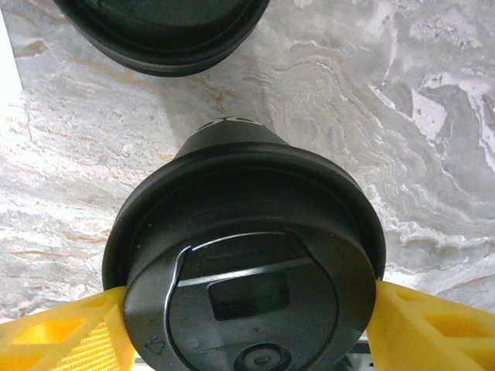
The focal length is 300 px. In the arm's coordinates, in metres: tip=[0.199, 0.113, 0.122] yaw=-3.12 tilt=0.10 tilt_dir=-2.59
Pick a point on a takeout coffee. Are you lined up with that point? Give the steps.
Takeout coffee: at (247, 256)
Going straight down, the gripper lands at: (251, 300)
Offset right in the image ≈ -0.002 m
Offset up in the image ≈ 0.026 m
Image right, in the arm's axes = (cos(yaw), sin(yaw)) = (cos(-3.12), sin(-3.12)) = (-1.000, -0.022)
Image up, in the arm's axes = (-sin(yaw), cos(yaw)) = (0.022, -1.000)
Move = offset right × image right + offset up × image up = -0.002 × (-1.000, -0.022) + 0.026 × (0.022, -1.000) = (0.003, -0.026) m
New position = tip + move = (0.199, 0.113) + (0.003, -0.026) = (0.202, 0.087) m
Distance to move = √(0.003² + (-0.026)²) = 0.026 m
Lined up (within 0.02 m)? 0.026 ≥ 0.02, so no
